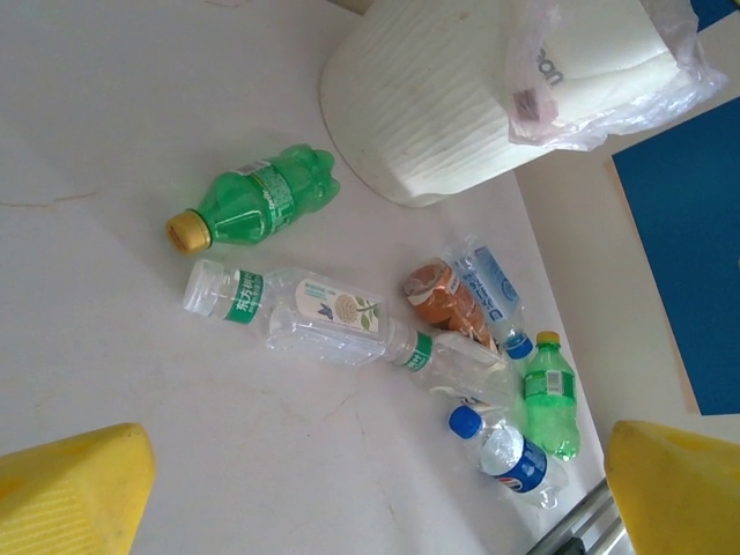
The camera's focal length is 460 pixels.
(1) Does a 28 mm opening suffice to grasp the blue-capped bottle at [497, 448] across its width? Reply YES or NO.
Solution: NO
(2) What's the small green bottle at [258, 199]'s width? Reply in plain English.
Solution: 56 mm or so.
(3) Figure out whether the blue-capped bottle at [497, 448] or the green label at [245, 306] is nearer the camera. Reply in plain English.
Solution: That's the green label.
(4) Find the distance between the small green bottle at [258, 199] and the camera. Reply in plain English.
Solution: 347 mm.
